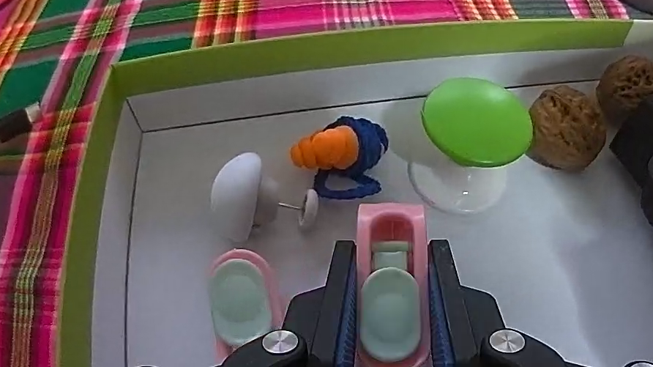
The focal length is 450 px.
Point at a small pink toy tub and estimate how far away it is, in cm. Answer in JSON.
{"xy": [392, 231], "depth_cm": 11.8}
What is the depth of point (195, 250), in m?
0.128
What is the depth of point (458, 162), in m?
0.123
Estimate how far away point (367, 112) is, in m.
0.166
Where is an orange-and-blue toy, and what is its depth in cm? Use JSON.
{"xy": [347, 149], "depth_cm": 13.5}
